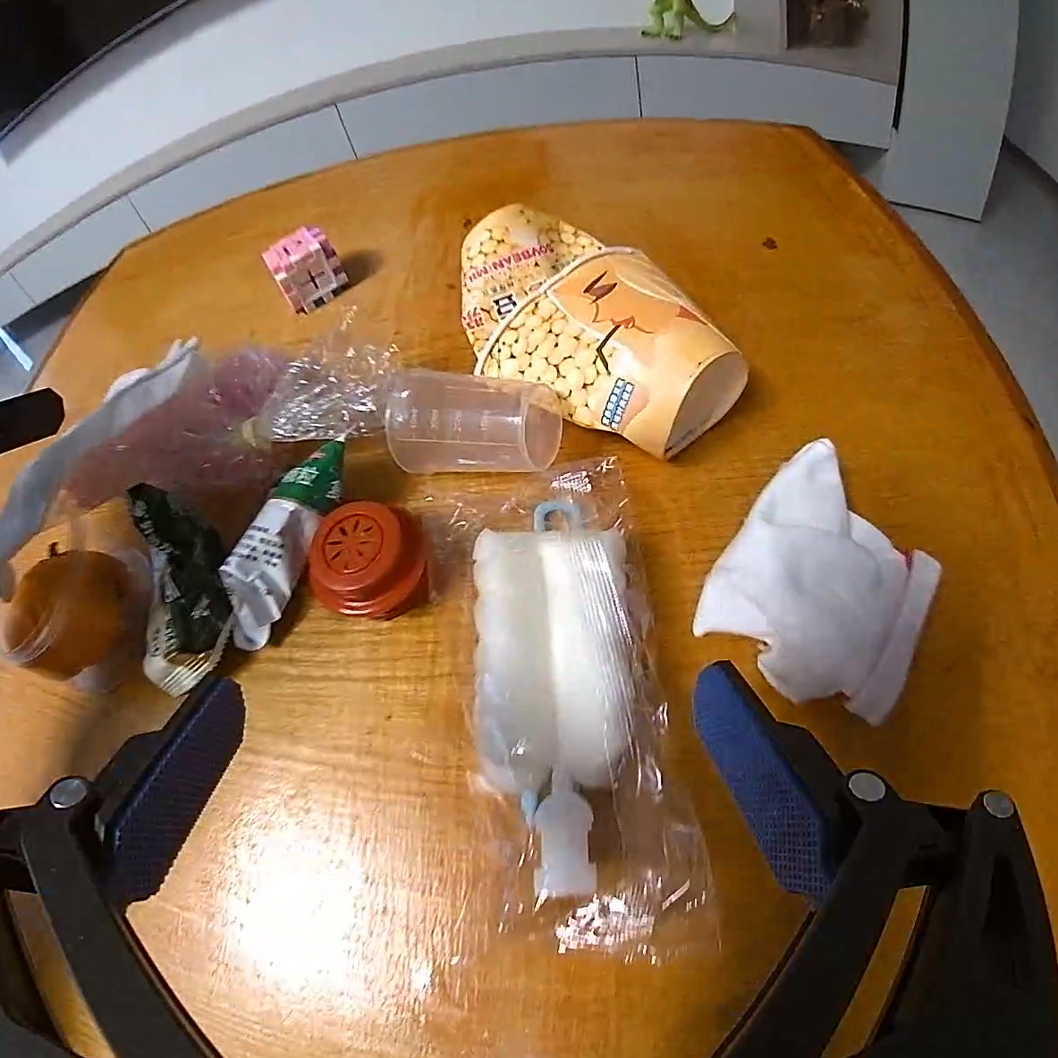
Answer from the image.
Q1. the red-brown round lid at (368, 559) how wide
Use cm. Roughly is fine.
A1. 4 cm.

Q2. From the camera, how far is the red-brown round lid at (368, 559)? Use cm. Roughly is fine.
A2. 17 cm.

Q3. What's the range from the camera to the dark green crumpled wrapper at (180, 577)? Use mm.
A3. 186 mm.

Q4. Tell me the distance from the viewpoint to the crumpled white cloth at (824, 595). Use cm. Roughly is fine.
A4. 13 cm.

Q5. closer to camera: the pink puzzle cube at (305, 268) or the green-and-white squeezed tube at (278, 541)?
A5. The green-and-white squeezed tube.

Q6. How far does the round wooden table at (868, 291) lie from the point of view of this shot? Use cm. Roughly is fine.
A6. 22 cm.

